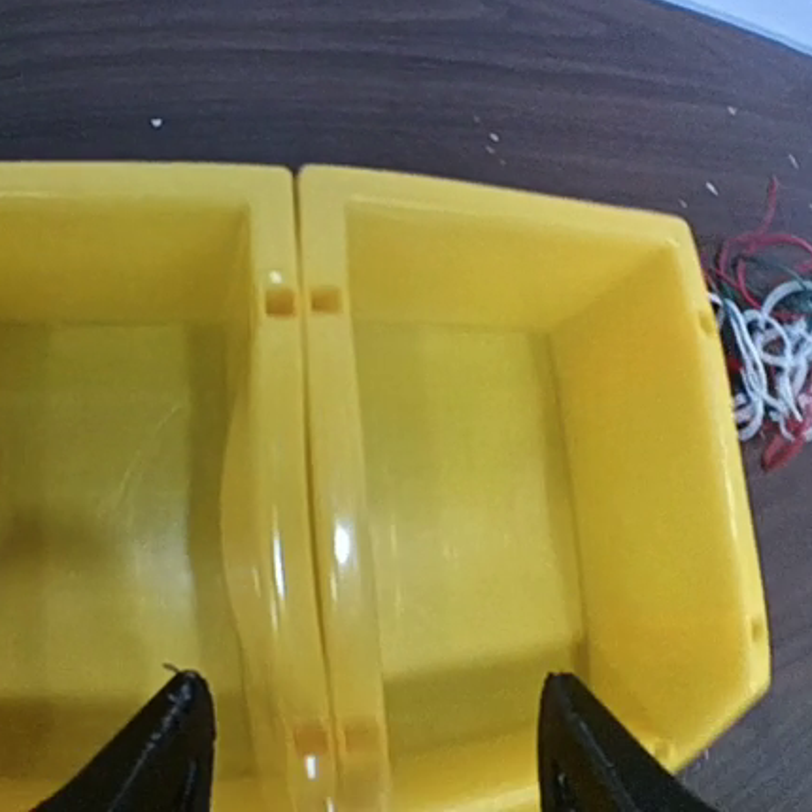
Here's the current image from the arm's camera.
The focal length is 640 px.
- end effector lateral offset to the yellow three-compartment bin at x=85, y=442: left 89mm
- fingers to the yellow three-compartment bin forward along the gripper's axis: 94mm
